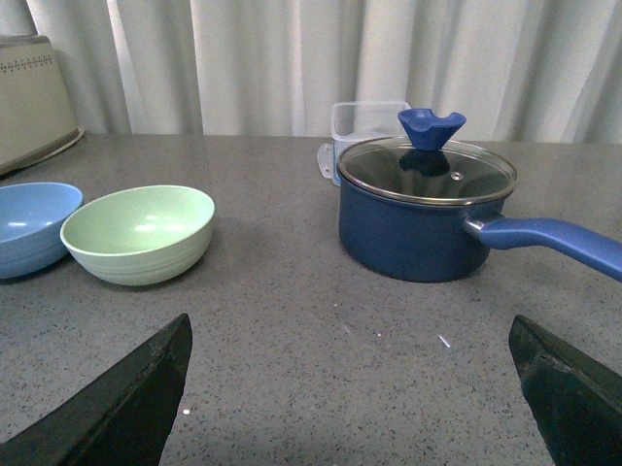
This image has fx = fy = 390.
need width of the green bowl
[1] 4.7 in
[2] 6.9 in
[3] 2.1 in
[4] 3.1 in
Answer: 1
